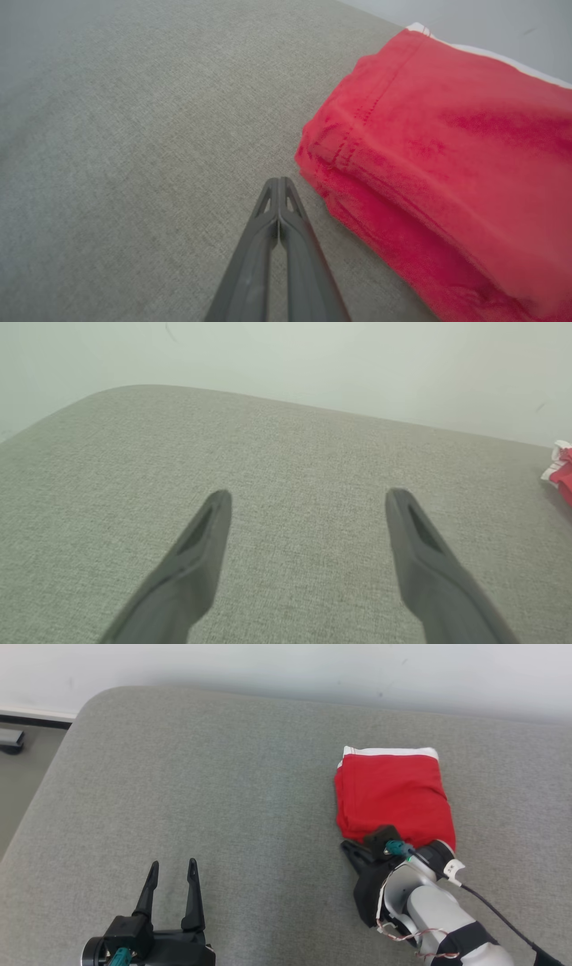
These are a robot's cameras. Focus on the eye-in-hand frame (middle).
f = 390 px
**What depth does the camera see the point at (414, 375) at? A rough figure will do. Reply in plain English.**
Approximately 0.58m.

**Which lies at the greater depth: the point at (144, 503) or the point at (463, 460)? Reply in plain English.**
Looks like the point at (463, 460).

**Who's farther from the camera here, the point at (292, 478) or the point at (153, 422)? Reply in plain English.**
The point at (153, 422) is the farther one.

